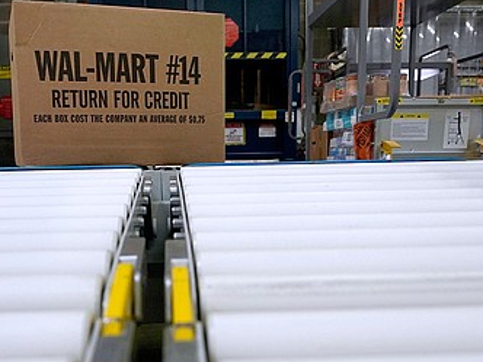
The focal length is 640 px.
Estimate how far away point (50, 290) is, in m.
0.684
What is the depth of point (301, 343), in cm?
61.6
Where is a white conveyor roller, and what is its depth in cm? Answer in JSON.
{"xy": [447, 217], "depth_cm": 84.1}
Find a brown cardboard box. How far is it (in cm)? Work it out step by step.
Location: (115, 85)
Endpoints: (12, 74), (223, 95)
Apparent size = √((223 − 12)² + (95 − 74)²) = 212 px
Real size ≈ 47.5 cm
Depth = focal length × real size ÷ apparent size = 640 × 47.5 ÷ 212 = 143.4 cm
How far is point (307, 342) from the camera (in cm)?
61.7
